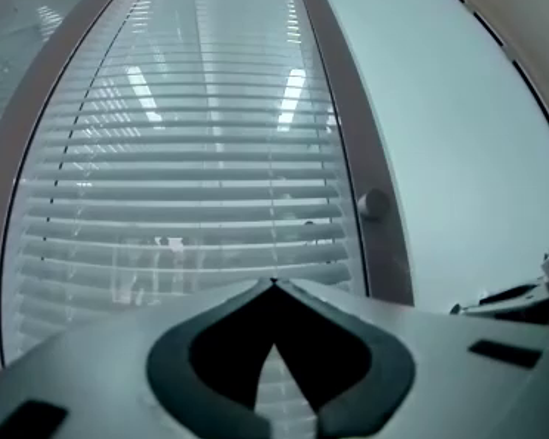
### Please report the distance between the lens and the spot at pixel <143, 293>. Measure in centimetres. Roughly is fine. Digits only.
19

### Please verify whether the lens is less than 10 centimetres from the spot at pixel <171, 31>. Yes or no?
No

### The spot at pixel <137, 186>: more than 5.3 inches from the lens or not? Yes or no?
Yes

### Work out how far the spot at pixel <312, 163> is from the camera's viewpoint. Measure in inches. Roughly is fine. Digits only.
9

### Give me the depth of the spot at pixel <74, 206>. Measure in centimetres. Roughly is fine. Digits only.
19

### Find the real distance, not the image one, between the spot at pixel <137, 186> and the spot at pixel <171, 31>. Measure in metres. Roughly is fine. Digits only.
0.25

